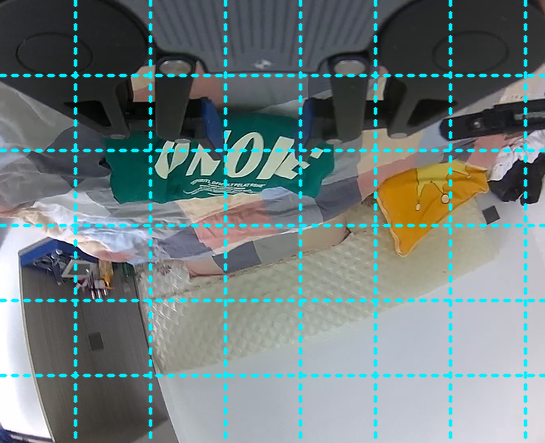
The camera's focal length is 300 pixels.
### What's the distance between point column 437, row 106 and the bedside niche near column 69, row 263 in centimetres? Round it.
138cm

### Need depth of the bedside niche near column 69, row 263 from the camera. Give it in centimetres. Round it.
106cm

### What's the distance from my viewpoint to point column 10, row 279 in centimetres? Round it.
92cm

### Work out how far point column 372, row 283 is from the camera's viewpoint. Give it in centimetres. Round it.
125cm

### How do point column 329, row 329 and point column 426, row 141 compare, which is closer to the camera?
point column 426, row 141

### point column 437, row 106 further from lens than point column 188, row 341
no

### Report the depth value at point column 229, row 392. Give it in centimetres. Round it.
121cm

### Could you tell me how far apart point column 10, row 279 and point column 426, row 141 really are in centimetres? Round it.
179cm

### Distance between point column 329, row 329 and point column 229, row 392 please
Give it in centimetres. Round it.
55cm

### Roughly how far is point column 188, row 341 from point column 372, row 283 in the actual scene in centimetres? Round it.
87cm

